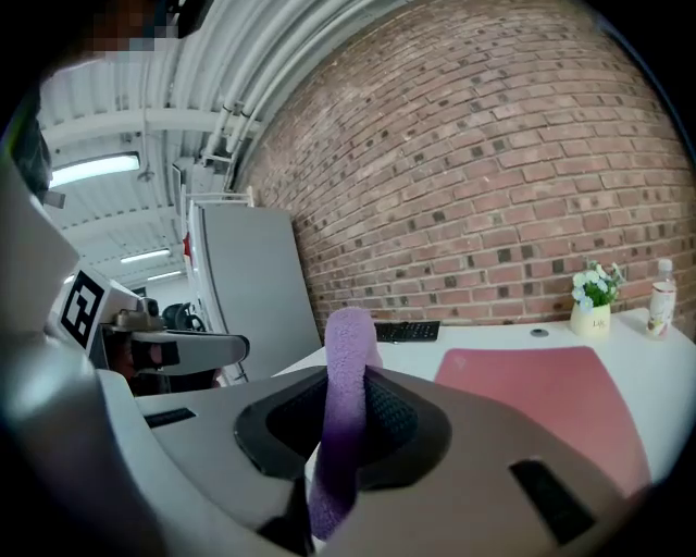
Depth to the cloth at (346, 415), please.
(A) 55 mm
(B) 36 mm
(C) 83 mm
(C)
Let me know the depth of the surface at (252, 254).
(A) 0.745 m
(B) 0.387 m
(A)
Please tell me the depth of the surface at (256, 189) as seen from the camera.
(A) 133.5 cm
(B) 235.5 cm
(A)
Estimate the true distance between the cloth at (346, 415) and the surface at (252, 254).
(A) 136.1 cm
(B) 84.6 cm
(B)
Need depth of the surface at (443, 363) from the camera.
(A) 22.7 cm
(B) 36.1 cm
(B)
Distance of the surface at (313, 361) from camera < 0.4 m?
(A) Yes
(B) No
(B)
